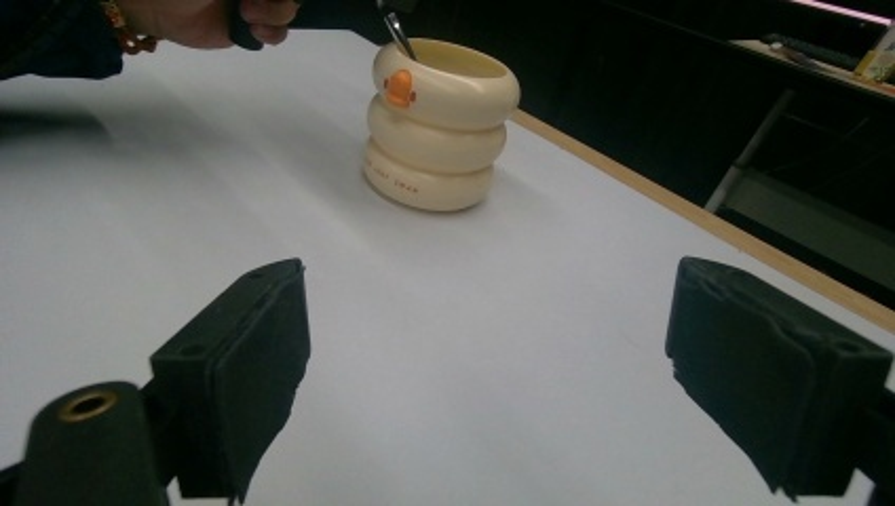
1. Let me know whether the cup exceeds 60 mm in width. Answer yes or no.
Yes.
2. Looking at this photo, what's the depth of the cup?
Approx. 282 mm.
